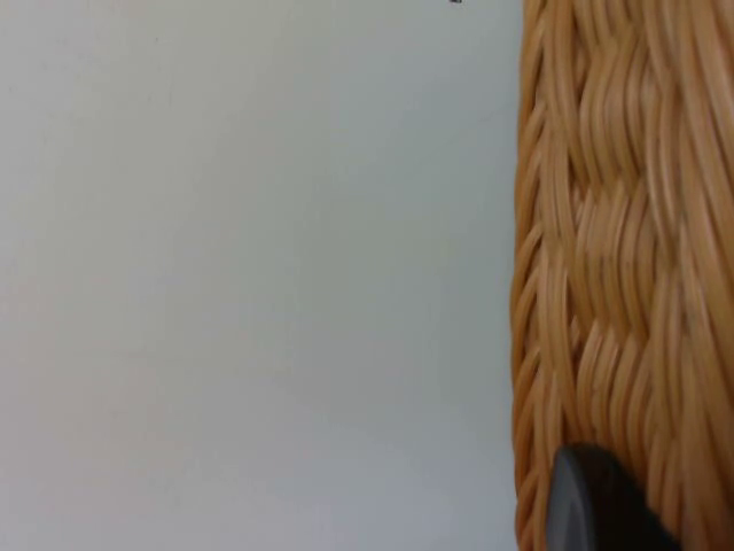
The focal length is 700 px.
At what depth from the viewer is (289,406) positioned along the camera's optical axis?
266 mm

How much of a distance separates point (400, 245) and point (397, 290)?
1.9cm

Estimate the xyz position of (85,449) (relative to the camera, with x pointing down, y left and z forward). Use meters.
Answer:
(0.053, 0.094, 0.233)

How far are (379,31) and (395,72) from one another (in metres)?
0.017

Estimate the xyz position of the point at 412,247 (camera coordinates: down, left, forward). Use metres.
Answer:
(-0.017, -0.017, 0.290)

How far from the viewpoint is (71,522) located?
23.1 centimetres

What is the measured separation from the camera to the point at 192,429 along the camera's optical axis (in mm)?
249

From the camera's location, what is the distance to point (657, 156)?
0.314 ft

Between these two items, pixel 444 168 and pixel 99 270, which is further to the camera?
pixel 444 168

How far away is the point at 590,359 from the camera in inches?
4.12

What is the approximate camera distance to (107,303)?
23.7 centimetres

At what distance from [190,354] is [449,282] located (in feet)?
0.366

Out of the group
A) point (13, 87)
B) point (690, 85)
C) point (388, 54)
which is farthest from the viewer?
point (388, 54)

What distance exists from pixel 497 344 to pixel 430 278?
0.045 metres

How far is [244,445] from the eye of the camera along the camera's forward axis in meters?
0.258

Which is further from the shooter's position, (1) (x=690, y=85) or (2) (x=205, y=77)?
(2) (x=205, y=77)

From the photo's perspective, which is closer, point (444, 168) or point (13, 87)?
point (13, 87)

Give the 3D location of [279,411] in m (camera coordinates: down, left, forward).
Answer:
(0.046, 0.035, 0.264)

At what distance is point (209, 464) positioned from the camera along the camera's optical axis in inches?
9.93

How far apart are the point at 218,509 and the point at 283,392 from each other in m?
0.047

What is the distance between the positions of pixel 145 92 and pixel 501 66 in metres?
0.155

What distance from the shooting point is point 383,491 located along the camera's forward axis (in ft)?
0.933

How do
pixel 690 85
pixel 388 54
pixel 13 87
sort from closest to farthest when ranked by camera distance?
pixel 690 85
pixel 13 87
pixel 388 54
